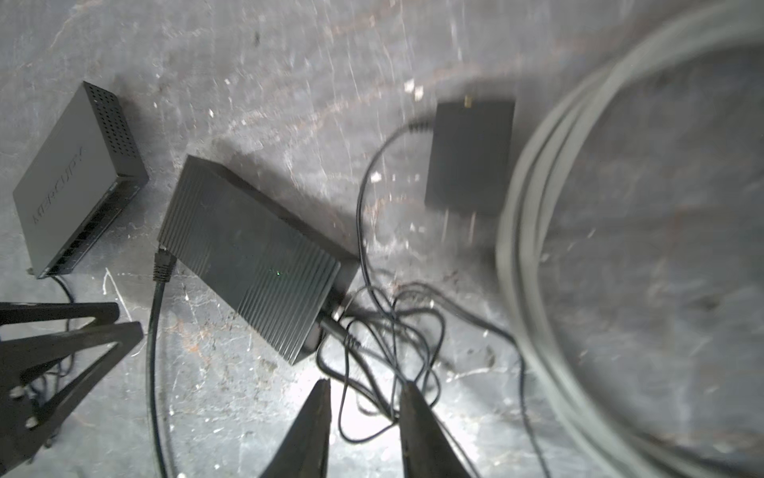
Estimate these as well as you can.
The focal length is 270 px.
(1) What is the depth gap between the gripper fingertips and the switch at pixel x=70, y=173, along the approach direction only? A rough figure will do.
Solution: 19 cm
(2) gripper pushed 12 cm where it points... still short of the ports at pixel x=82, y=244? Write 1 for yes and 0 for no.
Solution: 1
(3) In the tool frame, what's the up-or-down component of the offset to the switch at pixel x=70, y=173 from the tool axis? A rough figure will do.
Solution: 3 cm up
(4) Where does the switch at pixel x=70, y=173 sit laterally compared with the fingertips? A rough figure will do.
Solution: 27 cm left
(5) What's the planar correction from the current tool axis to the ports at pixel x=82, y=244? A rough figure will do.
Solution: 28 cm left; 4 cm down
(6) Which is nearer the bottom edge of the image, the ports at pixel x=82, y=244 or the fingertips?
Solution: the fingertips
